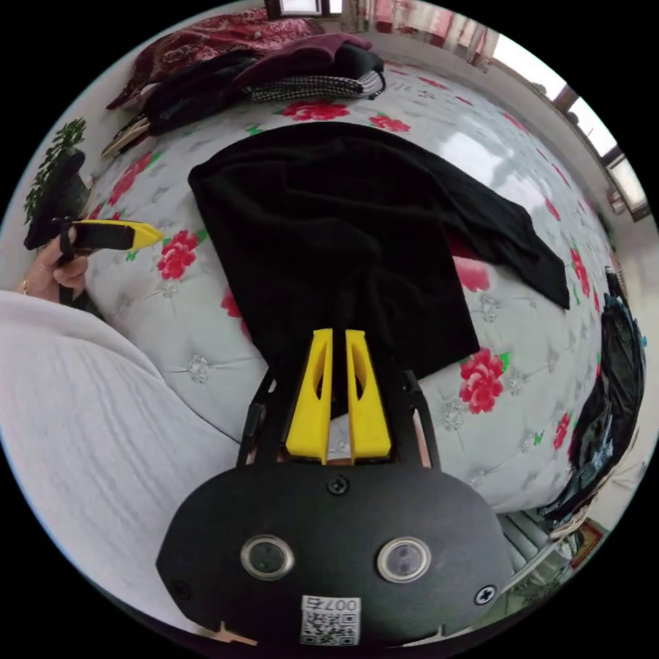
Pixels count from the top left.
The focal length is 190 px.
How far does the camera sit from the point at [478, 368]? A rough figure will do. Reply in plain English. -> The estimated depth of the point at [478, 368] from the camera is 16 centimetres.
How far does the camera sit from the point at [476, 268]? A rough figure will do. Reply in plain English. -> The estimated depth of the point at [476, 268] from the camera is 17 centimetres.
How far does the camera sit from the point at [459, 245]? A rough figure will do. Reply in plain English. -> The estimated depth of the point at [459, 245] from the camera is 18 centimetres.
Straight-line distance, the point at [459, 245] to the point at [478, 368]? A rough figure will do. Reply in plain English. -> Going straight from the point at [459, 245] to the point at [478, 368] covers 14 centimetres.
